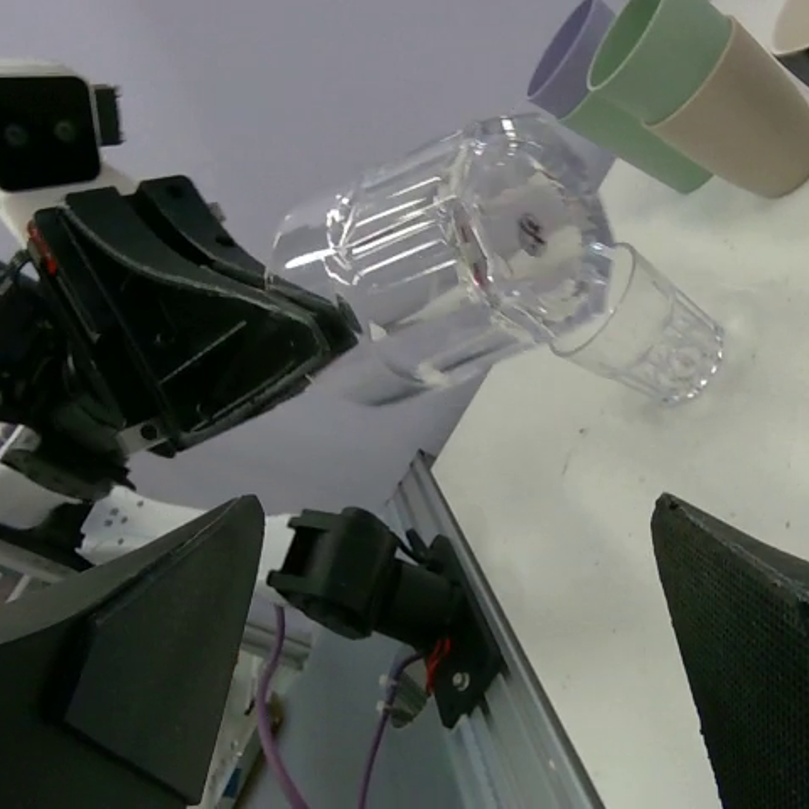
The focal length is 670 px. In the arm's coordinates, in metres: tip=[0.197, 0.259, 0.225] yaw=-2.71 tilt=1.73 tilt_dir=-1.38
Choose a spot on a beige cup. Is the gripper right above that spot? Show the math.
Beige cup: pixel (747, 127)
Where the gripper would land: right of the picture
Offset right in the picture ≈ 0.117 m (measured parallel to the ground, though from here the point appears left of the landing spot)
Offset up in the picture ≈ 0.323 m
Picture right, in the arm's axes = (cos(yaw), sin(yaw)) = (cos(-2.71), sin(-2.71)) = (-0.908, -0.418)
Picture up, in the arm's axes = (-sin(yaw), cos(yaw)) = (0.418, -0.908)
Move = offset right × picture right + offset up × picture up = 0.117 × (-0.908, -0.418) + 0.323 × (0.418, -0.908) = (0.029, -0.342) m
Goal = tip + move = (0.197, 0.259) + (0.029, -0.342) = (0.226, -0.083) m
Distance to move = √(0.029² + (-0.342)²) = 0.343 m
Lined up (within 0.02 m)? 0.343 ≥ 0.02, so no
